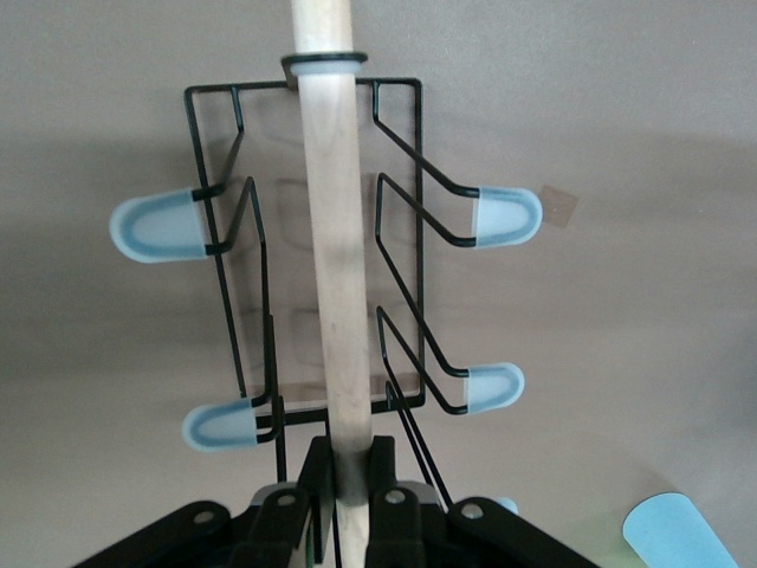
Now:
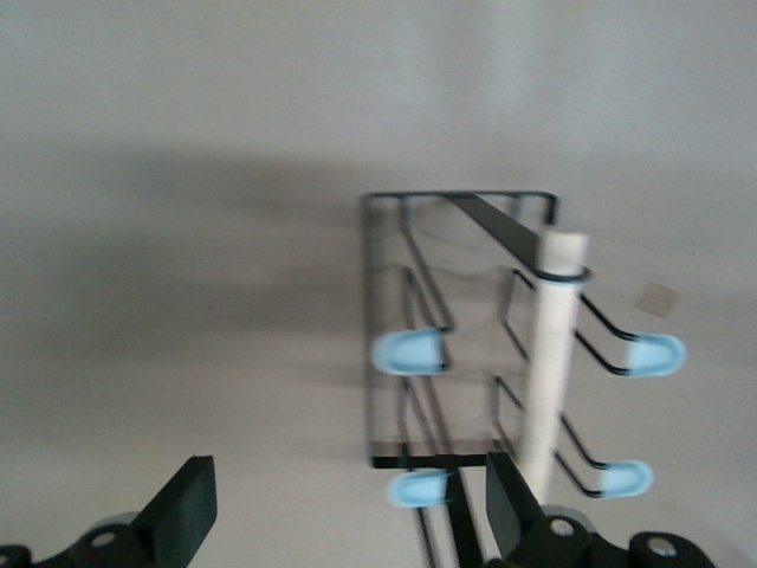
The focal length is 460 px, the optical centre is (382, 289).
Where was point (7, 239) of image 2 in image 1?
out of view
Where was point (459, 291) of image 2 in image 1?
hidden
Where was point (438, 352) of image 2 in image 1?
[203, 227]
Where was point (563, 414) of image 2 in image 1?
[464, 346]
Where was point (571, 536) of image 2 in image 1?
on the gripper
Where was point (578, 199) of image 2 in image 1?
[451, 86]
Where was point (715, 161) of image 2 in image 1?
[600, 35]
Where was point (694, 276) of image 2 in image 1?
[590, 176]
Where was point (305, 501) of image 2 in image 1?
[183, 472]
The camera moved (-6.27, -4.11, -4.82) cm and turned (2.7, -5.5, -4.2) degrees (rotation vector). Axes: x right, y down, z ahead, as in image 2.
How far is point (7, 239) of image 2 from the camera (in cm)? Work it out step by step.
Match in image 1: out of view, so can't triangulate
Depth by eye ≈ 32.0 cm
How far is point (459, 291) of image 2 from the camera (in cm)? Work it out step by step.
Match in image 1: hidden, so can't triangulate
Depth by eye ≈ 34.5 cm
